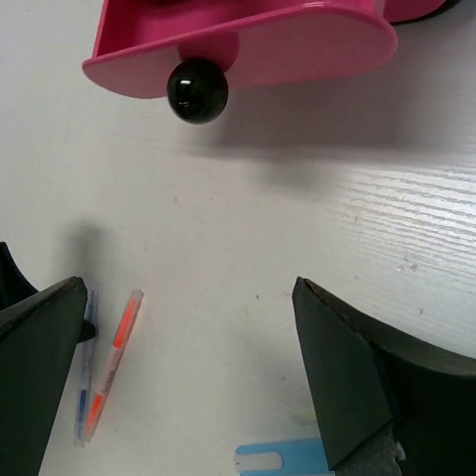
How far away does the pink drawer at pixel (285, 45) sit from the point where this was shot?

6.3 inches.

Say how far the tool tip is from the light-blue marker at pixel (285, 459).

5.7 inches.

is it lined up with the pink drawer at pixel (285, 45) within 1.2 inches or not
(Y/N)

N.

